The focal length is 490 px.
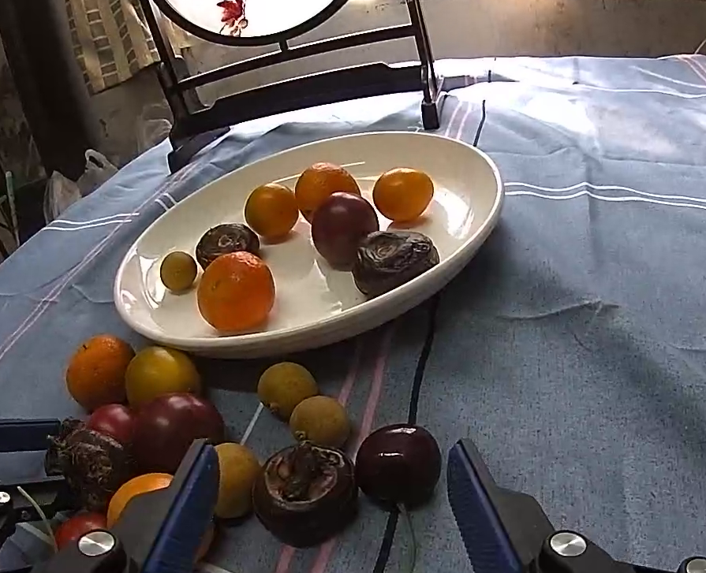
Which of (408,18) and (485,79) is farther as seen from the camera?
(408,18)

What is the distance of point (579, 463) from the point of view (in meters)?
0.152

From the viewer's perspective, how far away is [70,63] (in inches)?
55.91

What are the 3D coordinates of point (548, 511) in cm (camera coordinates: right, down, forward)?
(6.6, 7.3, 14.0)

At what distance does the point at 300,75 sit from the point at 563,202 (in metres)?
1.135

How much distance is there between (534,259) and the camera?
0.247 meters

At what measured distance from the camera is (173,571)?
0.249 ft

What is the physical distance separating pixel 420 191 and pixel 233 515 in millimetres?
216

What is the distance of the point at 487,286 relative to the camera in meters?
0.246

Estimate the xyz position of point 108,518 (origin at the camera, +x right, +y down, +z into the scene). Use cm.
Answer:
(-9.1, 8.5, 14.9)

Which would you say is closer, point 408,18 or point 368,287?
point 368,287

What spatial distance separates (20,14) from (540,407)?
6.146 ft

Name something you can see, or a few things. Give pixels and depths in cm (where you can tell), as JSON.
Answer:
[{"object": "thin dark cable", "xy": [416, 389]}, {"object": "white oval plate", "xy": [143, 318]}, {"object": "cloth", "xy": [688, 303], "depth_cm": 19.9}, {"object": "dark cherry", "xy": [400, 466], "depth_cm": 15.2}]

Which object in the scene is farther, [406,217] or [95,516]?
[406,217]

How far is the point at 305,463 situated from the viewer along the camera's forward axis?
0.158m

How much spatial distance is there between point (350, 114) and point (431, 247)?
0.422 m

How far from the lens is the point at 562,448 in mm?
159

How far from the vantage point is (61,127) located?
56.60 inches
